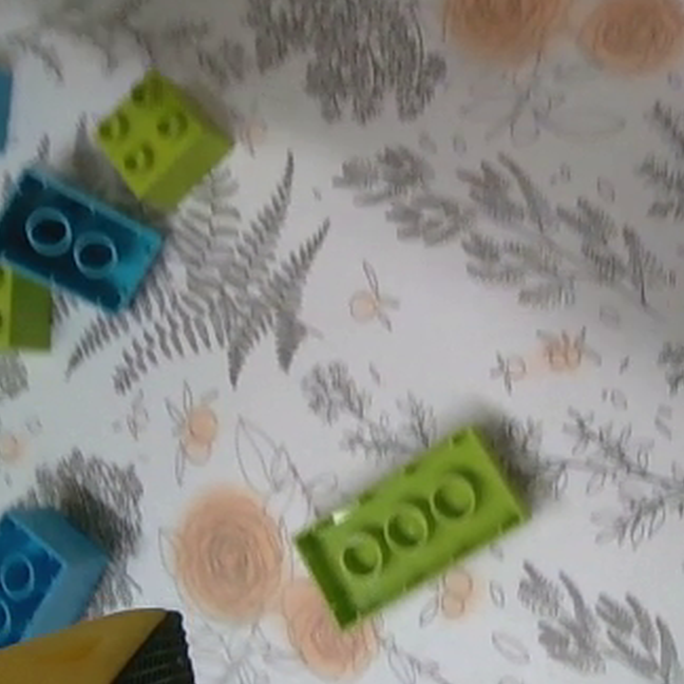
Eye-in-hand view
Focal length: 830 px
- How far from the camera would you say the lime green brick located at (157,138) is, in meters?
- roughly 0.267 m
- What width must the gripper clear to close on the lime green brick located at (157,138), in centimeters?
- roughly 3.5 cm
